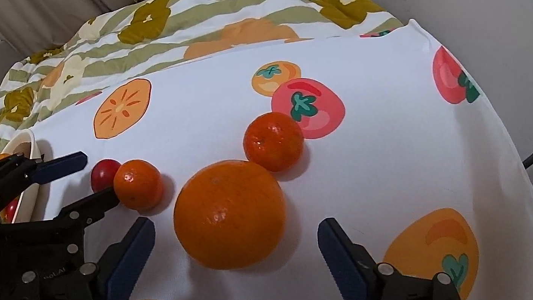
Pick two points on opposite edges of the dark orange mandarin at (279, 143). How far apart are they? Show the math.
Real span ≈ 3.7 cm
Endpoints: (248, 127), (301, 154)
Apparent span = √((301 − 248)² + (154 − 127)²) = 59 px
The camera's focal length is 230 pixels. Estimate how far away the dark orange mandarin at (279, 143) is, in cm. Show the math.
Distance = focal length × real span ÷ apparent span = 230 × 3.7 ÷ 59 = 14.4 cm
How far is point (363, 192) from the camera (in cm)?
13.4
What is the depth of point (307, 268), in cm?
12.1
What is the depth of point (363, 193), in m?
0.133
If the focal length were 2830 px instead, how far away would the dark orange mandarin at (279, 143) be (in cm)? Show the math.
Distance = focal length × real span ÷ apparent span = 2830 × 3.7 ÷ 59 = 177.5 cm
